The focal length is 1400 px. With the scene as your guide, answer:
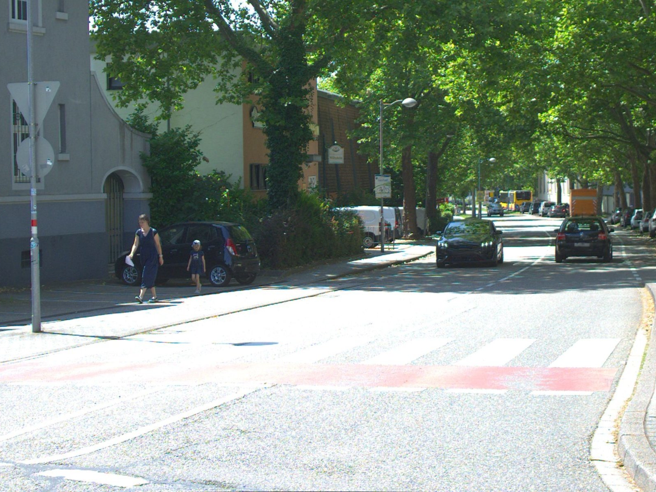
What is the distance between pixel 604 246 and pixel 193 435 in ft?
113

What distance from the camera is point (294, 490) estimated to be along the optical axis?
26.0 feet

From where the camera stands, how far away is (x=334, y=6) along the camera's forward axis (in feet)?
125

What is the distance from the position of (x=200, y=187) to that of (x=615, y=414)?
27.7 meters

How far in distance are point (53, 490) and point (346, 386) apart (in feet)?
16.6

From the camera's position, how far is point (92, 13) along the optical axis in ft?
114

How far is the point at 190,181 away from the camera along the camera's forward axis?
38014mm

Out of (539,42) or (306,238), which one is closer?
(306,238)

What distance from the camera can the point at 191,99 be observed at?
41.6 metres

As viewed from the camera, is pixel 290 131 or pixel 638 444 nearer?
pixel 638 444

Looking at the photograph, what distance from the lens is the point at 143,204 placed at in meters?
37.6

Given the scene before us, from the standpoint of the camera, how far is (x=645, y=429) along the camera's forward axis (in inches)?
369

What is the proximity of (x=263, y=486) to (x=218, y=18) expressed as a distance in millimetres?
31069

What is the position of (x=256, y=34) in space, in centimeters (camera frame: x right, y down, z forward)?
(-226, -660, 4402)

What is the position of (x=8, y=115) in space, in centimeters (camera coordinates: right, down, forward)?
(-730, -297, 3200)

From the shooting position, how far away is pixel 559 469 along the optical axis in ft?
28.0

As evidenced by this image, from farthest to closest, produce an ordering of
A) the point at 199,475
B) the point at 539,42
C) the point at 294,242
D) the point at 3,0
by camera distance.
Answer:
the point at 539,42 > the point at 294,242 > the point at 3,0 > the point at 199,475

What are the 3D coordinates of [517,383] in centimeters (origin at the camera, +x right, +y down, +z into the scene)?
(172, 124, 1281)

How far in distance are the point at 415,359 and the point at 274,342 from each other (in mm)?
2988

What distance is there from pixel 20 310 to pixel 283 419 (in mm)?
15721

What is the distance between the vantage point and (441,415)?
10834mm

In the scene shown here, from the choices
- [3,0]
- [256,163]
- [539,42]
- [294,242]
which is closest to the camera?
[3,0]

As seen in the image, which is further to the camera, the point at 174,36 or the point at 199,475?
the point at 174,36
